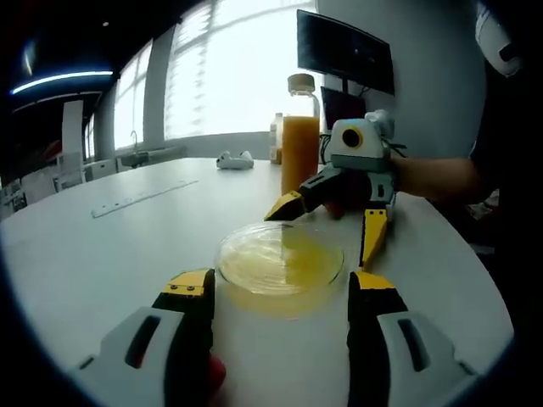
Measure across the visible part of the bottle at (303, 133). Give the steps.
Actual size ≈ 6.2 cm
Edge pixels: (282, 133), (318, 134)
Apparent size = sqrt((318 - 282)^2 + (134 - 133)^2) = 36 px
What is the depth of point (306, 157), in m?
0.304
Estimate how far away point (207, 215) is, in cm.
25.6
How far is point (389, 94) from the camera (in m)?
0.801
